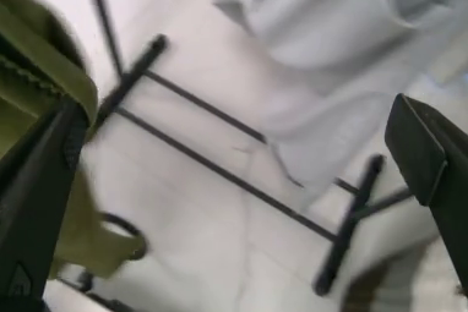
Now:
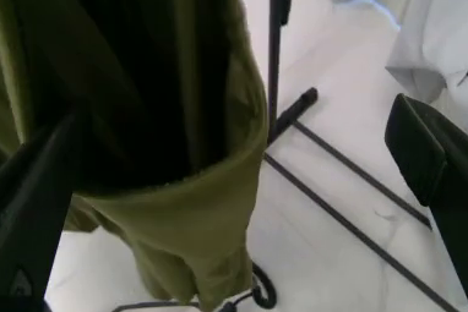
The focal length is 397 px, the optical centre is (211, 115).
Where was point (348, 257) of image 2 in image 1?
[211, 193]
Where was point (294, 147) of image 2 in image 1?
[149, 97]
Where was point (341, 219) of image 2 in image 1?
[201, 159]
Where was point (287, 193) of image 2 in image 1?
[146, 144]
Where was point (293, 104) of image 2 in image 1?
[141, 54]
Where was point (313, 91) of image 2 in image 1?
[160, 37]
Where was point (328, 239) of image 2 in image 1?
[191, 180]
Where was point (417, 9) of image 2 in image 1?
out of view
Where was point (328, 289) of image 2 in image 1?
[196, 227]
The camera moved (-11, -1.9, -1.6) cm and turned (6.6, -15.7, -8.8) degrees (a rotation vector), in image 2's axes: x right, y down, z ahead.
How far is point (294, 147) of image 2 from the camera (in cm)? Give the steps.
Same point in image 1: (149, 97)
Lens distortion: small
With the camera's turn undone = (149, 97) rotated by (-6.6, 15.7, 8.8) degrees = (258, 142)
Parallax in x = 258 − 294 = -36 px
Pixels from centre = 258 − 211 = 47 px
Depth = (focal length × move right − pixels from centre × move ahead) ÷ parallax = (397 × (-11) − 47 × (-1.6)) ÷ (-36) = (-4367 − (-75.2)) ÷ (-36) = -4291.8 ÷ (-36) = 119.2 cm
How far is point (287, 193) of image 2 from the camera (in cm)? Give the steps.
Same point in image 1: (146, 144)
Lens distortion: small
With the camera's turn undone = (146, 144) rotated by (-6.6, 15.7, 8.8) degrees = (248, 188)
Parallax in x = 248 − 287 = -39 px
Pixels from centre = 248 − 211 = 37 px
Depth = (focal length × move right − pixels from centre × move ahead) ÷ parallax = (397 × (-11) − 37 × (-1.6)) ÷ (-39) = (-4367 − (-59.2)) ÷ (-39) = -4307.8 ÷ (-39) = 110.5 cm
